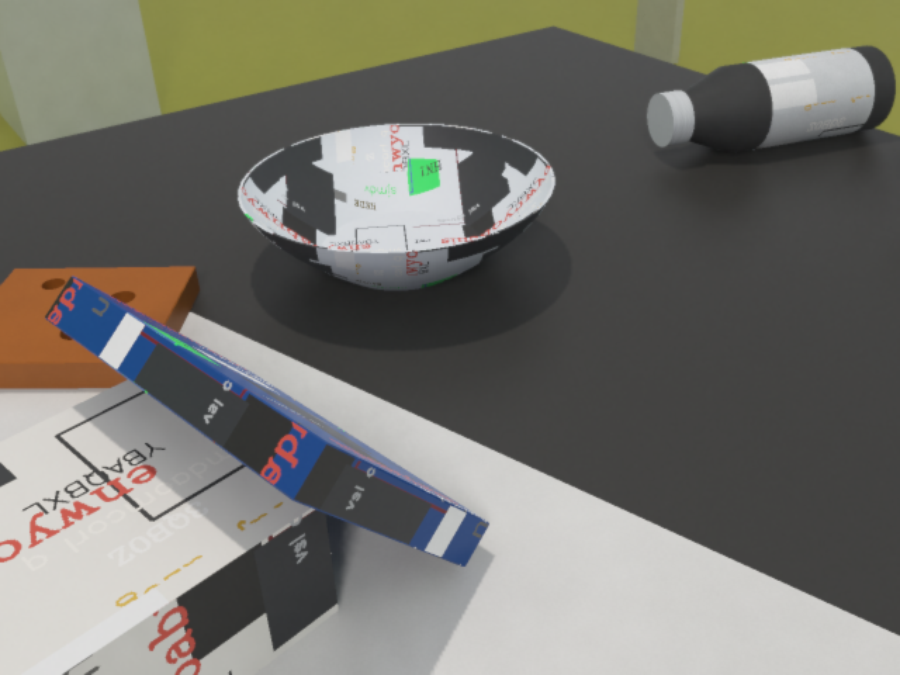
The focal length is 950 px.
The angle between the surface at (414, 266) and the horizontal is 51 degrees.
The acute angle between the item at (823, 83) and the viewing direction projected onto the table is 72 degrees.
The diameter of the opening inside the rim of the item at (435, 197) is 5.6 inches.
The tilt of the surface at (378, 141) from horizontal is 56 degrees.
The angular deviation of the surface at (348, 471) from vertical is 0 degrees.
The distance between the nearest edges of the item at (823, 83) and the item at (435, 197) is 4.2 inches.
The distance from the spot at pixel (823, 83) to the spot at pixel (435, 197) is 9.3 inches.
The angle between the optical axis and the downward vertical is 57 degrees.
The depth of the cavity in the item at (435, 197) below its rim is 1.4 inches.
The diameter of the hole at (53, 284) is 0.4 inches.
